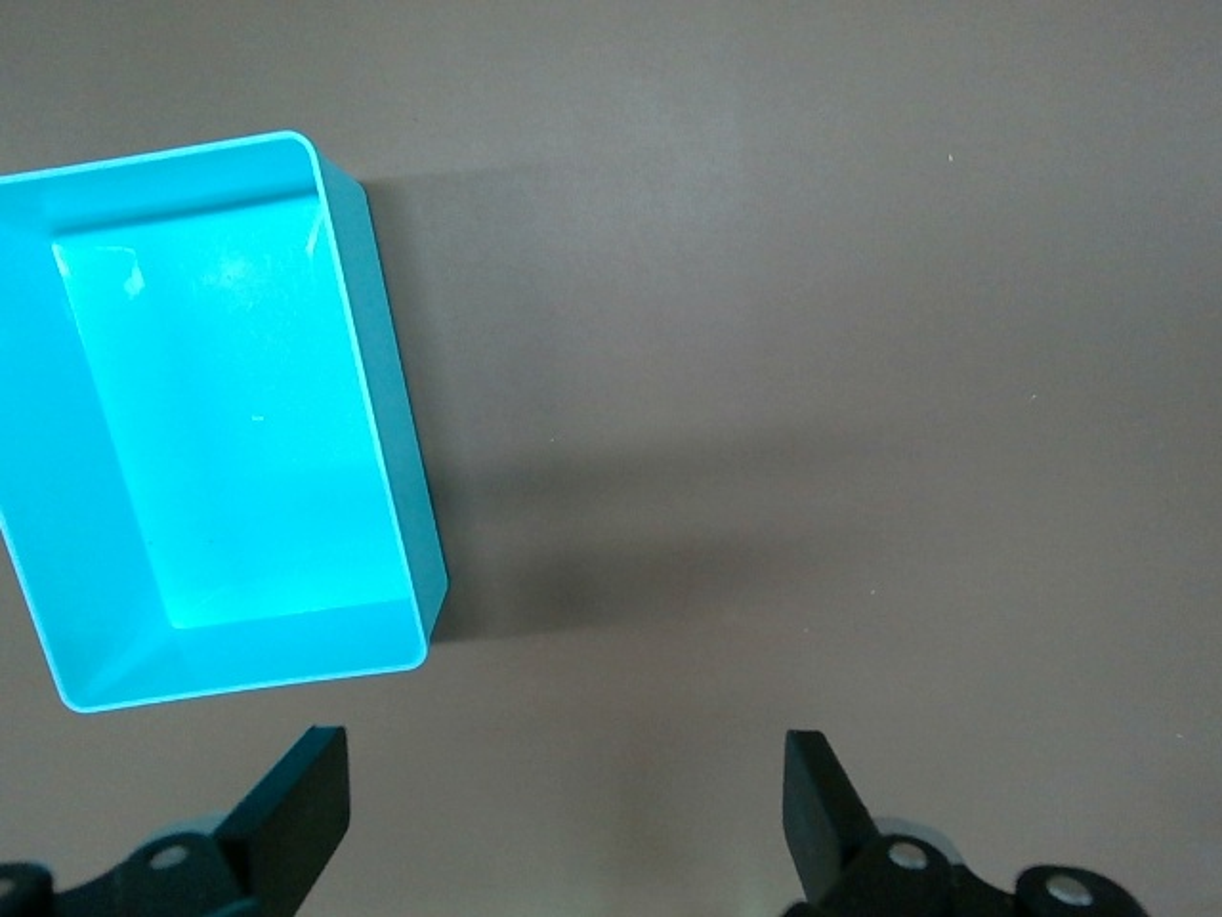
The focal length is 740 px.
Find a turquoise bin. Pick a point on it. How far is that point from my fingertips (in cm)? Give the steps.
Where the fingertips would meet: at (570, 746), depth ≈ 16.4 cm
Turquoise bin: at (218, 524), depth ≈ 54.7 cm
Forward = object depth - fingertip depth = 54.7 - 16.4 = 38.3 cm
Right of the fingertips ≈ -28.6 cm
Down from the fingertips ≈ -1.9 cm
Total distance = √(forward² + right² + down²) = √(38.3² + (-28.6)² + (-1.9)²) = 47.8 cm
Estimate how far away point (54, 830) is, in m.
0.612
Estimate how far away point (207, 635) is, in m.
0.547
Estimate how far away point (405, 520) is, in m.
0.459
